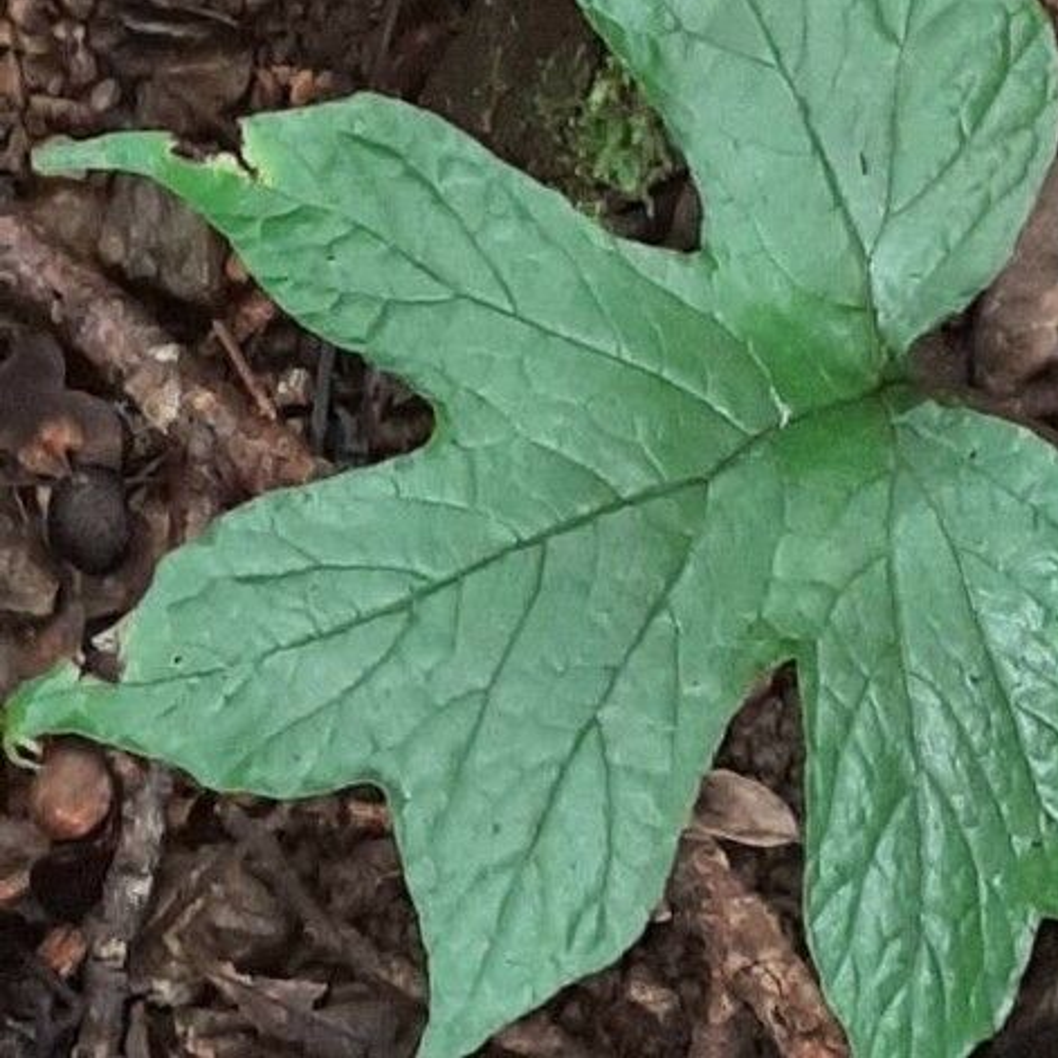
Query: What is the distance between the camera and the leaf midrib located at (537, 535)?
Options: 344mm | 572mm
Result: 344mm
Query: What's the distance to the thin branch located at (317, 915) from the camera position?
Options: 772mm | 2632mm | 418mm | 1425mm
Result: 418mm
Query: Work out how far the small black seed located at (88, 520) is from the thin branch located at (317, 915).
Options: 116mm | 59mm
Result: 59mm
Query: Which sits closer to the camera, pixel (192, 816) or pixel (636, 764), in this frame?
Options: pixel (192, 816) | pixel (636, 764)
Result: pixel (636, 764)
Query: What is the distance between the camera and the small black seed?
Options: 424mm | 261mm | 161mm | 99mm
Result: 424mm
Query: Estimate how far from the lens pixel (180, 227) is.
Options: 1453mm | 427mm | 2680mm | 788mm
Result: 427mm
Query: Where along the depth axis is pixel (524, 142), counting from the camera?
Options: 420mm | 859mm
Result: 420mm
